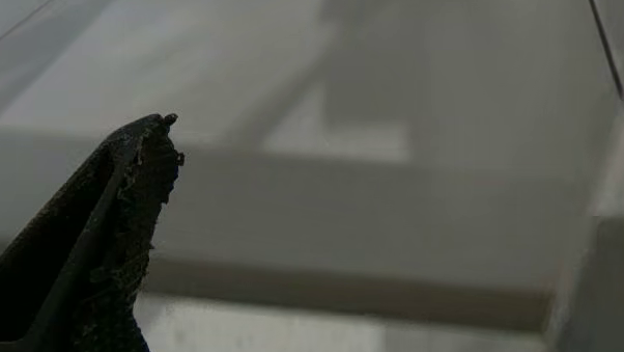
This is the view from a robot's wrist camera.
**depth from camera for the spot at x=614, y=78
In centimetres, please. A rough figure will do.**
29 cm

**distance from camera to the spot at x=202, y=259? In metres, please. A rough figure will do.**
0.21 m

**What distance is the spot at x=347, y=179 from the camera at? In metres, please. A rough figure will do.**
0.24 m

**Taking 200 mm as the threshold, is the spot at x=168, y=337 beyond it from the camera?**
no

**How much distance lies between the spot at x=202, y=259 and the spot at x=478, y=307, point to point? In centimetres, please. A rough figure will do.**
9 cm

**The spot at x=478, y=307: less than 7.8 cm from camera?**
no

